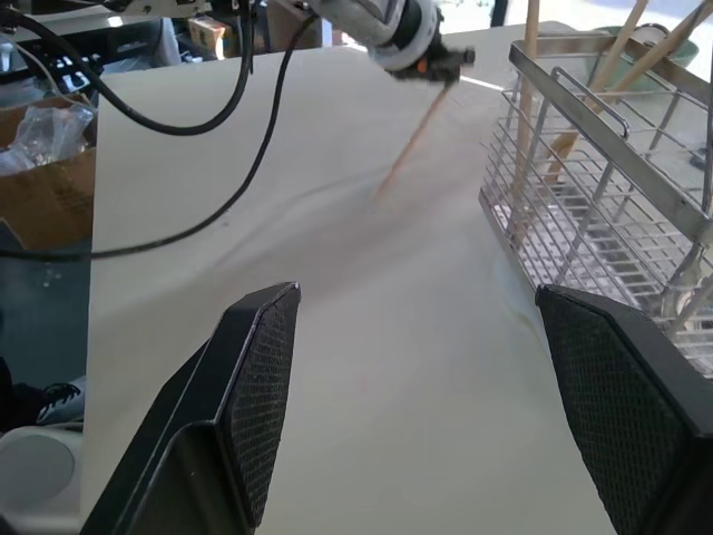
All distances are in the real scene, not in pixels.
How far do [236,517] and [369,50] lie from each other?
363mm

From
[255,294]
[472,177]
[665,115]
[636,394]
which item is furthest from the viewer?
[472,177]

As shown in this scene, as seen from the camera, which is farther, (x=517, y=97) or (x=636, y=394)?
(x=517, y=97)

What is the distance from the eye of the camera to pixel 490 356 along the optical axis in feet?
0.909

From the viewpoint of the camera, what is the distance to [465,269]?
0.334 metres

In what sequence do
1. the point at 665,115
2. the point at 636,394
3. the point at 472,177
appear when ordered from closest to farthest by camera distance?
the point at 636,394 → the point at 665,115 → the point at 472,177

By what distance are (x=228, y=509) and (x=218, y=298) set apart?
26.3 cm

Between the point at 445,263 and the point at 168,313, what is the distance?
206mm

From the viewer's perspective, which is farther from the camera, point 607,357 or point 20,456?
point 20,456

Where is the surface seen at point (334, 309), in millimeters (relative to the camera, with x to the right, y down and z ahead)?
(-11, 29, 306)

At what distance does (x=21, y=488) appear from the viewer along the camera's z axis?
346mm

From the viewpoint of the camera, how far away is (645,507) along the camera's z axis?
0.203ft

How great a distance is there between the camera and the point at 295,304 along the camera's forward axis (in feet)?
0.323

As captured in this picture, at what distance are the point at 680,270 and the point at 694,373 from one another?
16.3 centimetres

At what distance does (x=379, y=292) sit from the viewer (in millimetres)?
318

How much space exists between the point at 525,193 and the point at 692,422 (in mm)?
290

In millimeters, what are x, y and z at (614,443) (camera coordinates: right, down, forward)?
(42, 28, 69)

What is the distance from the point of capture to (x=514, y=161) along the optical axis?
1.049 ft

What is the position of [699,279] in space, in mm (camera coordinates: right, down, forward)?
(155, 5, 194)

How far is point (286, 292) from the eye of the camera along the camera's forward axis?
0.093 meters

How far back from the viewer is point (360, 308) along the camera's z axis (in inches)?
12.10

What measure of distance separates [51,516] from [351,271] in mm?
311

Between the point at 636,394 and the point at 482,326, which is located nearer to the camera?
the point at 636,394
